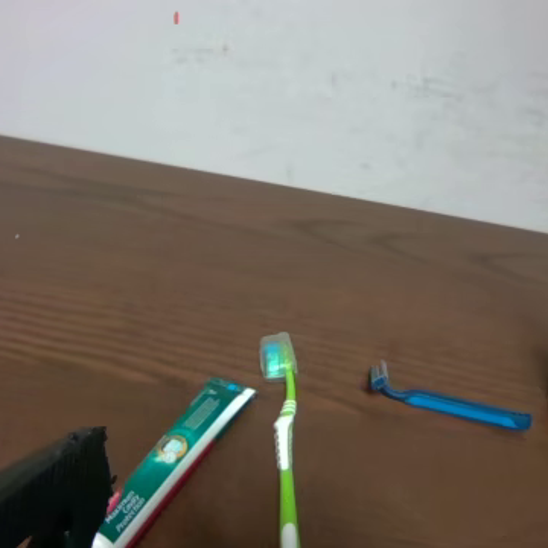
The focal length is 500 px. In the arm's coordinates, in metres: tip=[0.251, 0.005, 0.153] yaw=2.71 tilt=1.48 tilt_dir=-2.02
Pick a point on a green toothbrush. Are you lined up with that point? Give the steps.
Green toothbrush: at (286, 442)
Where the gripper would land if it went straight down: below the image
Error right in the image ≈ 0.003 m
Error up in the image ≈ 0.127 m
Image right, in the arm's axes = (cos(yaw), sin(yaw)) = (cos(2.71), sin(2.71)) = (-0.908, 0.418)
Image up, in the arm's axes = (-sin(yaw), cos(yaw)) = (-0.418, -0.908)
Move = error right · image right + error up · image up = 0.003 · (-0.908, 0.418) + 0.127 · (-0.418, -0.908) = (-0.056, -0.114) m
Goal = tip + move = (0.251, 0.005) + (-0.056, -0.114) = (0.195, -0.109) m
Distance to move = √((-0.056)² + (-0.114)²) = 0.127 m
Lined up (within 0.02 m)? 0.127 ≥ 0.02, so no
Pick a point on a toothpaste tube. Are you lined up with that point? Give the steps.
Toothpaste tube: at (172, 465)
Where the gripper would land if it went straight down: below the image
Error right in the image ≈ -0.053 m
Error up in the image ≈ 0.097 m
Image right, in the arm's axes = (cos(yaw), sin(yaw)) = (cos(2.71), sin(2.71)) = (-0.908, 0.418)
Image up, in the arm's axes = (-sin(yaw), cos(yaw)) = (-0.418, -0.908)
Move = error right · image right + error up · image up = -0.053 · (-0.908, 0.418) + 0.097 · (-0.418, -0.908) = (0.008, -0.110) m
Goal = tip + move = (0.251, 0.005) + (0.008, -0.110) = (0.259, -0.105) m
Distance to move = √(0.008² + (-0.110)²) = 0.110 m
Lined up (within 0.02 m)? 0.110 ≥ 0.02, so no
